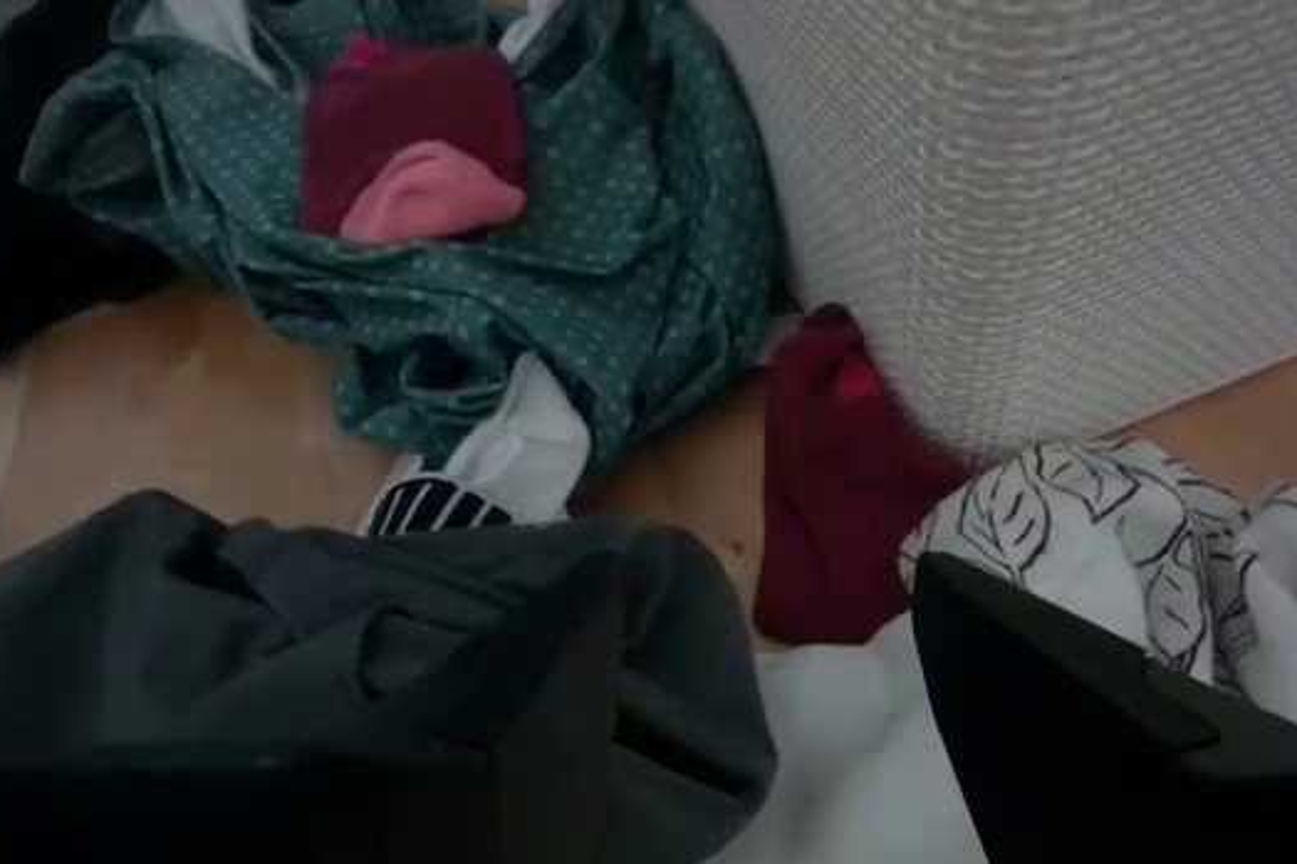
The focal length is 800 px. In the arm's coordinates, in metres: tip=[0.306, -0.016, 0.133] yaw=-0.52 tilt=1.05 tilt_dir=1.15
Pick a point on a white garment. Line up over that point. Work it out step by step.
White garment: pixel (860, 828)
Spot straight below the gripper: (813, 815)
Gap right in the picture ≈ 0.011 m
Gap up in the picture ≈ -0.004 m
Picture right, in the arm's axes = (cos(yaw), sin(yaw)) = (cos(-0.52), sin(-0.52)) = (0.868, -0.497)
Picture up, in the arm's axes = (-sin(yaw), cos(yaw)) = (0.497, 0.868)
Move = gap right · picture right + gap up · picture up = 0.011 · (0.868, -0.497) + (-0.004) · (0.497, 0.868) = (0.008, -0.009) m
Goal = tip + move = (0.306, -0.016) + (0.008, -0.009) = (0.314, -0.025) m
Length of the move = √(0.008² + (-0.009)²) = 0.012 m
Lined up before moving (within 0.02 m)? 0.012 < 0.02, so yes
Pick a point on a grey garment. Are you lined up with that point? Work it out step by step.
Grey garment: pixel (176, 630)
Spot straight below the gripper: (813, 815)
Gap right in the picture ≈ -0.156 m
Gap up in the picture ≈ 0.036 m
Picture right, in the arm's axes = (cos(yaw), sin(yaw)) = (cos(-0.52), sin(-0.52)) = (0.868, -0.497)
Picture up, in the arm's axes = (-sin(yaw), cos(yaw)) = (0.497, 0.868)
Move = gap right · picture right + gap up · picture up = -0.156 · (0.868, -0.497) + 0.036 · (0.497, 0.868) = (-0.118, 0.109) m
Goal = tip + move = (0.306, -0.016) + (-0.118, 0.109) = (0.188, 0.093) m
Length of the move = √((-0.118)² + 0.109²) = 0.161 m
Lined up (within 0.02 m)? 0.161 ≥ 0.02, so no
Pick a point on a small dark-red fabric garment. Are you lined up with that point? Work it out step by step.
Small dark-red fabric garment: pixel (397, 97)
Spot straight below the gripper: (813, 815)
Gap right in the picture ≈ -0.118 m
Gap up in the picture ≈ 0.208 m
Picture right, in the arm's axes = (cos(yaw), sin(yaw)) = (cos(-0.52), sin(-0.52)) = (0.868, -0.497)
Picture up, in the arm's axes = (-sin(yaw), cos(yaw)) = (0.497, 0.868)
Move = gap right · picture right + gap up · picture up = -0.118 · (0.868, -0.497) + 0.208 · (0.497, 0.868) = (0.001, 0.239) m
Goal = tip + move = (0.306, -0.016) + (0.001, 0.239) = (0.307, 0.223) m
Length of the move = √(0.001² + 0.239²) = 0.239 m
Lined up (within 0.02 m)? 0.239 ≥ 0.02, so no
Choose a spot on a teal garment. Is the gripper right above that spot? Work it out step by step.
Teal garment: pixel (617, 283)
Spot straight below the gripper: (813, 815)
Gap right in the picture ≈ -0.051 m
Gap up in the picture ≈ 0.164 m
Picture right, in the arm's axes = (cos(yaw), sin(yaw)) = (cos(-0.52), sin(-0.52)) = (0.868, -0.497)
Picture up, in the arm's axes = (-sin(yaw), cos(yaw)) = (0.497, 0.868)
Move = gap right · picture right + gap up · picture up = -0.051 · (0.868, -0.497) + 0.164 · (0.497, 0.868) = (0.037, 0.168) m
Goal = tip + move = (0.306, -0.016) + (0.037, 0.168) = (0.343, 0.152) m
Length of the move = √(0.037² + 0.168²) = 0.172 m
Lined up (within 0.02 m)? 0.172 ≥ 0.02, so no
